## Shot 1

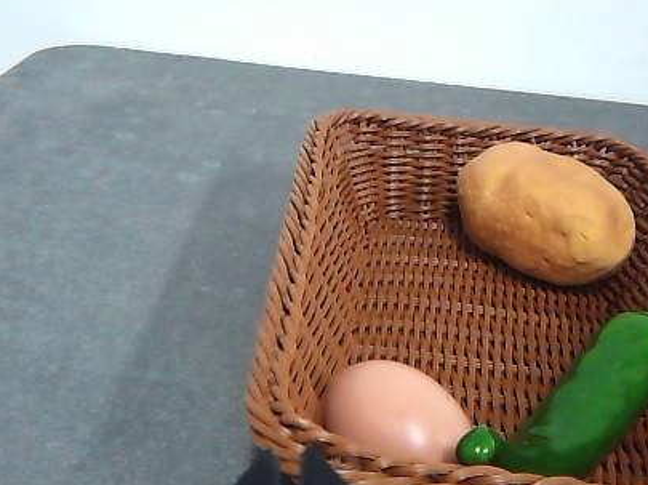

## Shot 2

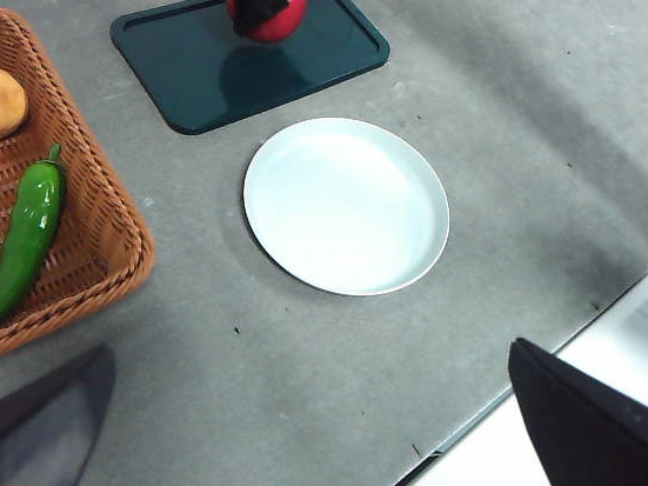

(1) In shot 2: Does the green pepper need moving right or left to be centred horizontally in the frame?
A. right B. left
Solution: A. right
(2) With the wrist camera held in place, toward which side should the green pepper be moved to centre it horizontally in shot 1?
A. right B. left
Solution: B. left
